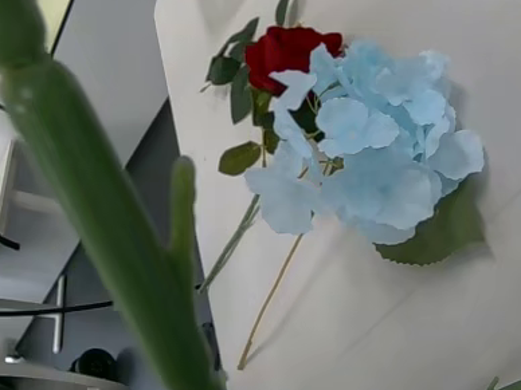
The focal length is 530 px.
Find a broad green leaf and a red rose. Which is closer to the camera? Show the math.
Broad green leaf: pixel (457, 221), depth ≈ 32.3 cm
Red rose: pixel (275, 48), depth ≈ 44.3 cm
Comparison: 32.3 < 44.3
Closer to the camera: broad green leaf
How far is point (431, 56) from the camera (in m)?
0.37
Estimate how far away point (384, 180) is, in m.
0.30
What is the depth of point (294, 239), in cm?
46.8
